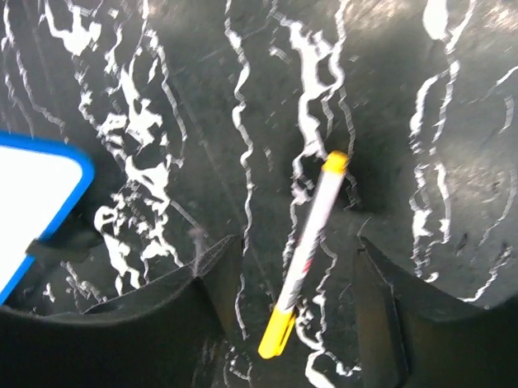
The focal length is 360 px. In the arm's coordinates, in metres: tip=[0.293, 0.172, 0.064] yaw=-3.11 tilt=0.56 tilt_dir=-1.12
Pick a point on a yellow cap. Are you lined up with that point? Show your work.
Yellow cap: pixel (282, 320)
Where the gripper would land: (316, 207)
Offset right in the image ~ -0.019 m
Offset up in the image ~ -0.072 m
Image right, in the arm's axes = (cos(yaw), sin(yaw)) = (cos(-3.11), sin(-3.11)) = (-1.000, -0.032)
Image up, in the arm's axes = (-sin(yaw), cos(yaw)) = (0.032, -1.000)
Move = offset right * image right + offset up * image up = -0.019 * (-1.000, -0.032) + (-0.072) * (0.032, -1.000) = (0.017, 0.073) m
Target = tip + move = (0.293, 0.172) + (0.017, 0.073) = (0.310, 0.245) m
Distance to move = sqrt(0.017**2 + 0.073**2) = 0.075 m
Lined up (within 0.02 m)? 0.075 >= 0.02, so no
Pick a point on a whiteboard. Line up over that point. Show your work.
Whiteboard: pixel (27, 175)
Where the gripper would land: (316, 207)
Offset right in the image ~ -0.134 m
Offset up in the image ~ 0.021 m
Image right, in the arm's axes = (cos(yaw), sin(yaw)) = (cos(-3.11), sin(-3.11)) = (-1.000, -0.032)
Image up, in the arm's axes = (-sin(yaw), cos(yaw)) = (0.032, -1.000)
Move = offset right * image right + offset up * image up = -0.134 * (-1.000, -0.032) + 0.021 * (0.032, -1.000) = (0.135, -0.017) m
Target = tip + move = (0.293, 0.172) + (0.135, -0.017) = (0.428, 0.155) m
Distance to move = sqrt(0.135**2 + (-0.017)**2) = 0.136 m
Lined up before moving (within 0.02 m)? 0.136 >= 0.02, so no
